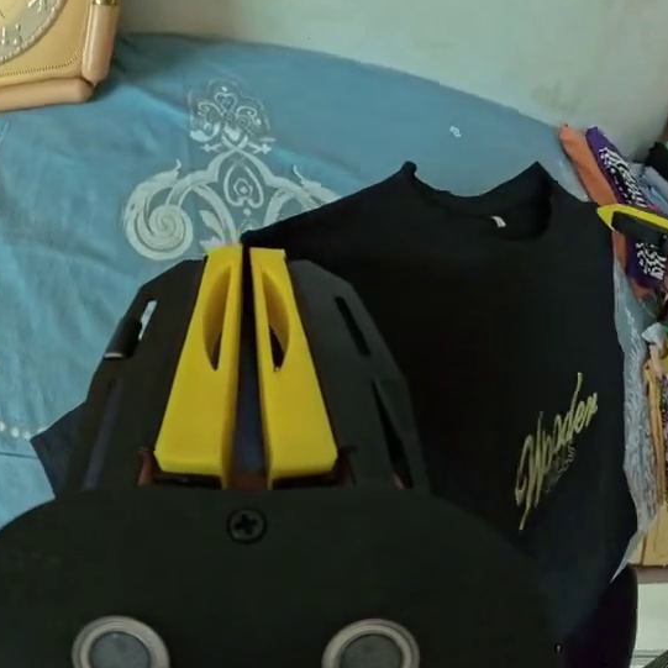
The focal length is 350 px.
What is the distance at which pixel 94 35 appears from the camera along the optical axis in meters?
0.245

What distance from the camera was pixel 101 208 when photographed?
0.304 m

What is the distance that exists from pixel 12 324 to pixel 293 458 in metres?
0.346

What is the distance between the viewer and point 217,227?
1.170ft

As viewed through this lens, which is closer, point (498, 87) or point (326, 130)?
point (326, 130)

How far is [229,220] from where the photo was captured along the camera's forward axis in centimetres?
36.4

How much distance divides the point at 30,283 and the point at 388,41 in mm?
746

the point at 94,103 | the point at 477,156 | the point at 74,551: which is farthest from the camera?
the point at 477,156

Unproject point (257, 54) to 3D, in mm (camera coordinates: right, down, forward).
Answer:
(-107, -472, 455)

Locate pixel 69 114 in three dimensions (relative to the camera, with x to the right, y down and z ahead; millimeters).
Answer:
(-340, -283, 300)

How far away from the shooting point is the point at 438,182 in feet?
1.719

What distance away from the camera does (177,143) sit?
359 mm

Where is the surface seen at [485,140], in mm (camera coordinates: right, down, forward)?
(344, -381, 636)

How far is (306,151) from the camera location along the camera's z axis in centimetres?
43.5

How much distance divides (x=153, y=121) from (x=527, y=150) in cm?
82.2

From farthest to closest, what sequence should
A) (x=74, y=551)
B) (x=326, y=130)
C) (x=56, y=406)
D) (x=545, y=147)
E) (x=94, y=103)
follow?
(x=545, y=147), (x=326, y=130), (x=94, y=103), (x=56, y=406), (x=74, y=551)

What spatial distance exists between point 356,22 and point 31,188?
625mm

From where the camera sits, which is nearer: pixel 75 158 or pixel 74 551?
pixel 74 551

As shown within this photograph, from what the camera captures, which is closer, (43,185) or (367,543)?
(367,543)

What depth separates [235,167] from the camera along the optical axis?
385 millimetres

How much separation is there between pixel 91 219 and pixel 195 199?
0.123 metres

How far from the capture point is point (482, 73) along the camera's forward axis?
0.653 metres

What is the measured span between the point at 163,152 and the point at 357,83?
39.1 cm
